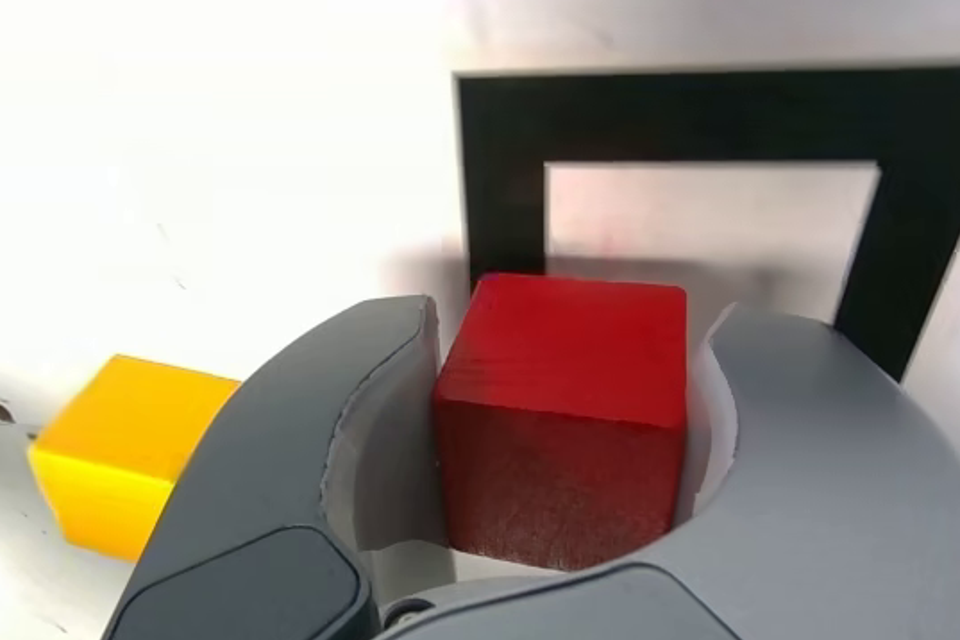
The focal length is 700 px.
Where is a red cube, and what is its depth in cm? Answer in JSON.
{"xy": [565, 417], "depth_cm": 10.7}
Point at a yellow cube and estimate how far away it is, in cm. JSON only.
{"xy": [131, 449], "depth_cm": 17.7}
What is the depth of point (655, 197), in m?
0.141
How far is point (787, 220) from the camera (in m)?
0.138
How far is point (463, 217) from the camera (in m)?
0.152
